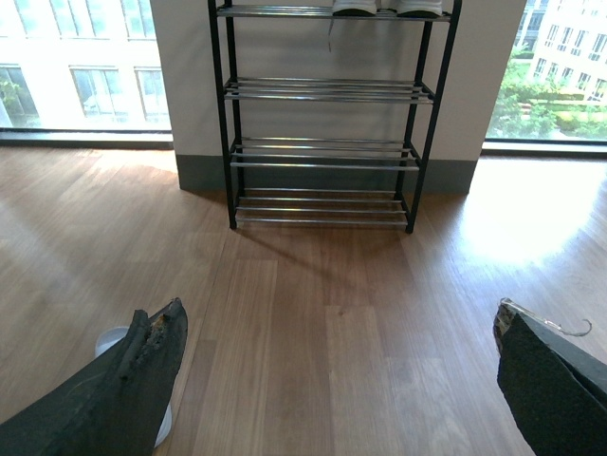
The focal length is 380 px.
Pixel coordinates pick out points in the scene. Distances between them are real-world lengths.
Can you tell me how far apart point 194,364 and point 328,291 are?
31.1 cm

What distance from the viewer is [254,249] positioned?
94.5 centimetres

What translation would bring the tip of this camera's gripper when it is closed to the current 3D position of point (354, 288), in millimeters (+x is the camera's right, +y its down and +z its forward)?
(103, 99, 730)

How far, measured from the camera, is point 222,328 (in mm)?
731

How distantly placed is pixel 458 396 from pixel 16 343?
788 millimetres

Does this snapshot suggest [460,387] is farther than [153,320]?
Yes

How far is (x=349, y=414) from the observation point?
1.947 feet

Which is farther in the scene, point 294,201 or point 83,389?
point 294,201

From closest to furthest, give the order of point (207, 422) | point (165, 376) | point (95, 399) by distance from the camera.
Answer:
point (95, 399), point (165, 376), point (207, 422)

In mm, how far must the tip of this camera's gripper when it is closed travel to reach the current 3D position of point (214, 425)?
567

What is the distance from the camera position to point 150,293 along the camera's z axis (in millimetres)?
804

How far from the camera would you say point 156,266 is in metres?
0.878

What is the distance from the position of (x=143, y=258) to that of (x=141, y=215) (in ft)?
0.721

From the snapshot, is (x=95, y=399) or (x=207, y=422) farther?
(x=207, y=422)

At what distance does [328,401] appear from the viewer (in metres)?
0.612

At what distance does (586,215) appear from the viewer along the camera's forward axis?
1.120m

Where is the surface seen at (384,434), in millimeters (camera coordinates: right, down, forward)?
(123, 302, 566)

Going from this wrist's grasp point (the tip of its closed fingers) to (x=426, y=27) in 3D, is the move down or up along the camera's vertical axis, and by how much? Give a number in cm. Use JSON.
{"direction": "up", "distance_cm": 53.8}

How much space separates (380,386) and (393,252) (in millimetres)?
385

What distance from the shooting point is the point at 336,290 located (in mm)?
825

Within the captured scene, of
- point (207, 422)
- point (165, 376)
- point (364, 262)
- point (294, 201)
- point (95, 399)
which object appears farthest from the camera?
point (294, 201)

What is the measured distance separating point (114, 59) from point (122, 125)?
0.251 meters

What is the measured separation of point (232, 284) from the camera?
0.833m

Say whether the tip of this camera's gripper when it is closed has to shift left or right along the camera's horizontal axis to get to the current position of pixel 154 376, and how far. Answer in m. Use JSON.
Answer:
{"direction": "left", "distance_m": 0.041}

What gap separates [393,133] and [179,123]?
2.068ft

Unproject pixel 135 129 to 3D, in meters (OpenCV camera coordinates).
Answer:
(-0.688, -0.424, 1.542)

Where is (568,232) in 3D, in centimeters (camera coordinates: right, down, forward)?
(73.7, -0.3, 104.1)
